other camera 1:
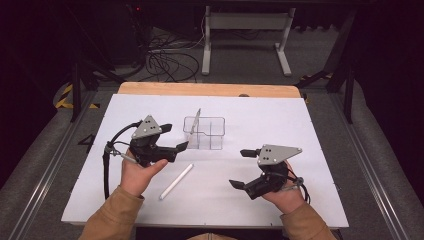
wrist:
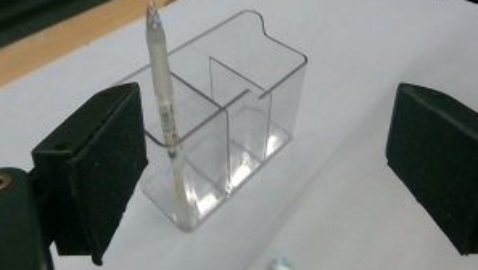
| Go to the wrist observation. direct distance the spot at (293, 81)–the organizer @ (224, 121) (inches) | 2.7 |
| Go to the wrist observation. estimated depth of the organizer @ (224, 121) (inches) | 7.9 |
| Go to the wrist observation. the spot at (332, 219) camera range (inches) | 10.2 |
